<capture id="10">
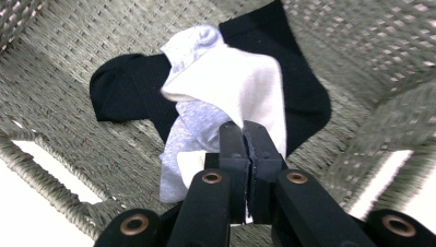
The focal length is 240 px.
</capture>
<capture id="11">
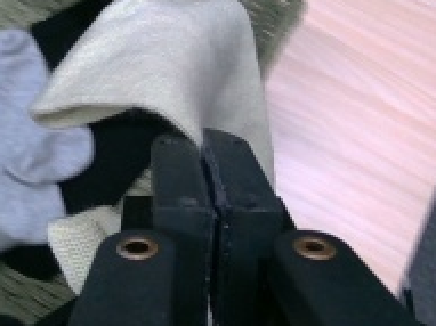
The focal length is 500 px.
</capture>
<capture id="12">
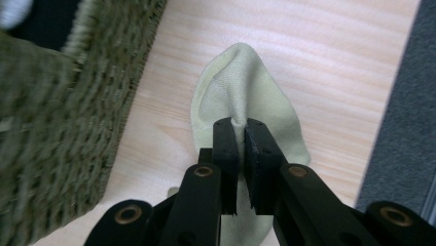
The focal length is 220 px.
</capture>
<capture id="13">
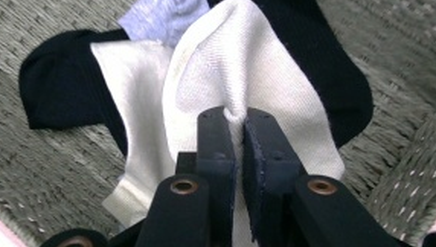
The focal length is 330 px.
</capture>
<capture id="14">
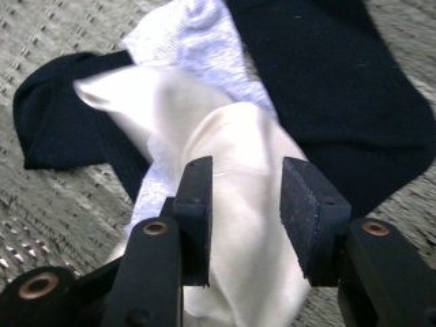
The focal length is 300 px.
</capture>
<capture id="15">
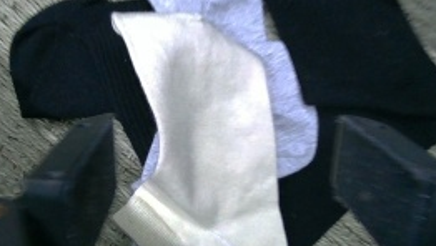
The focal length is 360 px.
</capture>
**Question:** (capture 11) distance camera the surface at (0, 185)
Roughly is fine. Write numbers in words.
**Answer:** Thirty-four centimetres

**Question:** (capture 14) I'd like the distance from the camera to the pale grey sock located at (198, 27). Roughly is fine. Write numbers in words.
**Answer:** Seventeen centimetres

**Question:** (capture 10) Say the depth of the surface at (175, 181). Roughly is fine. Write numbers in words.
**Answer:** Twenty-three centimetres

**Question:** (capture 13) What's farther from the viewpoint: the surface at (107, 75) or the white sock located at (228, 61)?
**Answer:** The surface at (107, 75)

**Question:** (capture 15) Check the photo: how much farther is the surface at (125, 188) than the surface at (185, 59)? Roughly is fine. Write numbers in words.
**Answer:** Five centimetres

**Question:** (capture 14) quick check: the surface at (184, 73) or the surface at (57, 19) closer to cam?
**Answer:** The surface at (184, 73)

